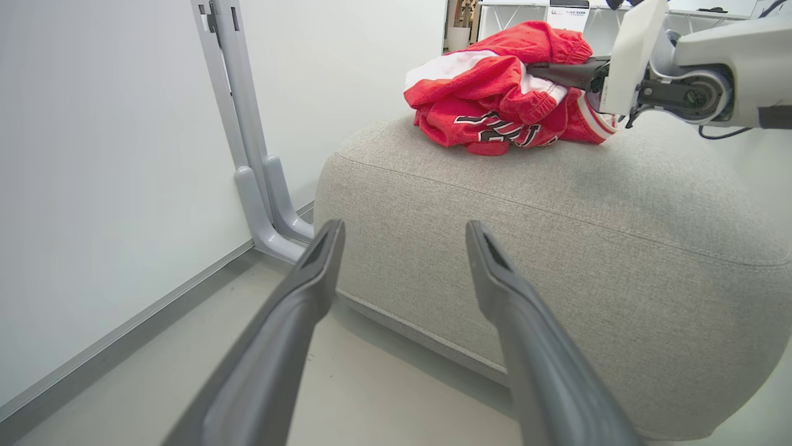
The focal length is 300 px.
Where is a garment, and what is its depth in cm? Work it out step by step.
Position in the image: (487, 107)
Edges: (486, 39), (522, 146)
Apparent size = sqrt((522 - 486)^2 + (146 - 39)^2) = 113 px
Actual size: about 12.4 cm
Distance from the camera = focal length * actual size / apparent size = 300 * 12.4 / 113 = 32.9 cm
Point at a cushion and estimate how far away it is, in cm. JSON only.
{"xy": [636, 236], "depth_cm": 25.9}
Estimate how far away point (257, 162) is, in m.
0.579
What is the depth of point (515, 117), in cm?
31.1
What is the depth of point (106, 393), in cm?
41.3
